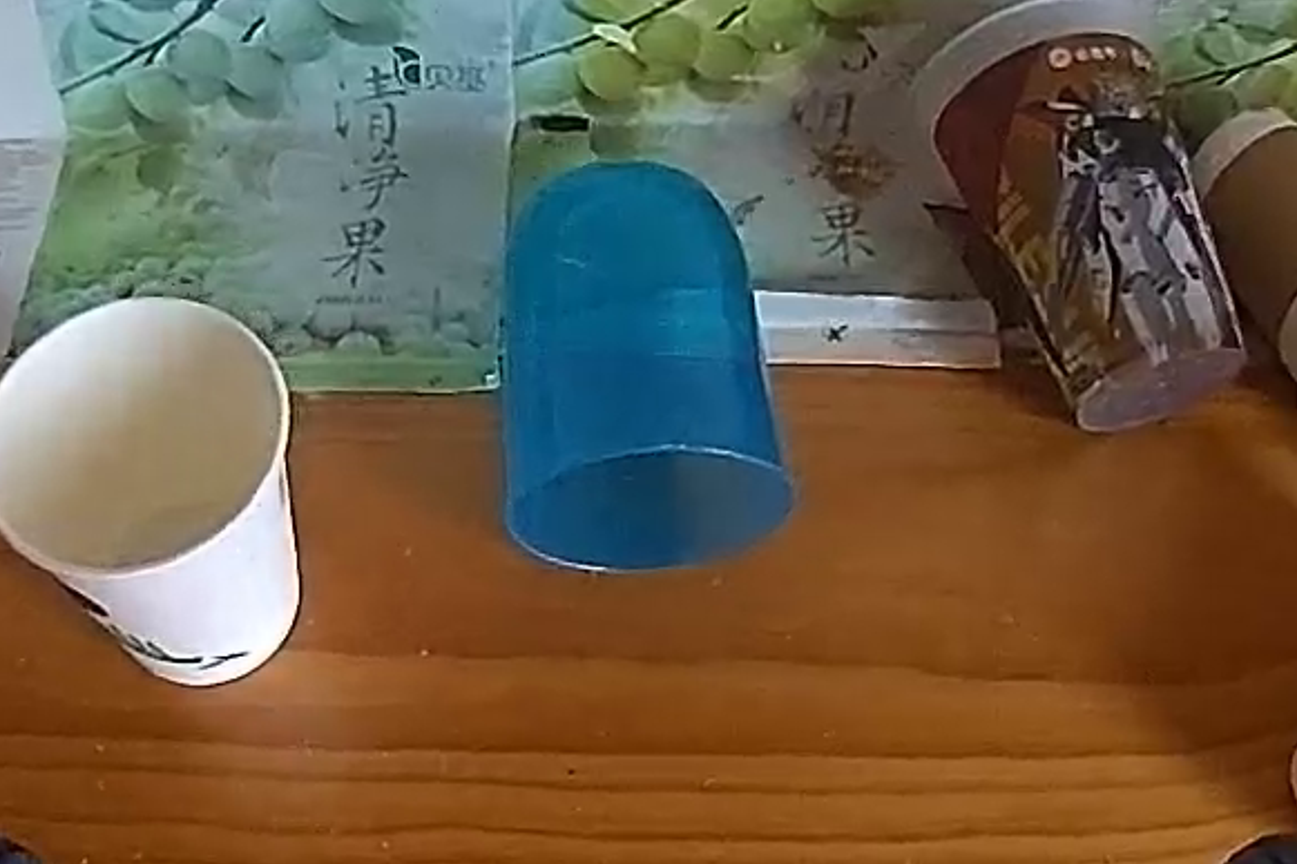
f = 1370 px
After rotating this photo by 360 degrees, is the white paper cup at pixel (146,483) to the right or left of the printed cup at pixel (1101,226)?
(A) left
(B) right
A
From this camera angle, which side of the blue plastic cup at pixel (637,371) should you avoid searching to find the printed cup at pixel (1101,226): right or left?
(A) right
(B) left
B
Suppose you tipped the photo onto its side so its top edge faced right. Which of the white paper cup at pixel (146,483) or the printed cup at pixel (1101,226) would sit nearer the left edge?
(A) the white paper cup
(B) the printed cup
A
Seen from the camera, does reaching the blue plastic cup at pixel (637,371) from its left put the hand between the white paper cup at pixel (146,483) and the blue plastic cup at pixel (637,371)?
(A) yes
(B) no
A
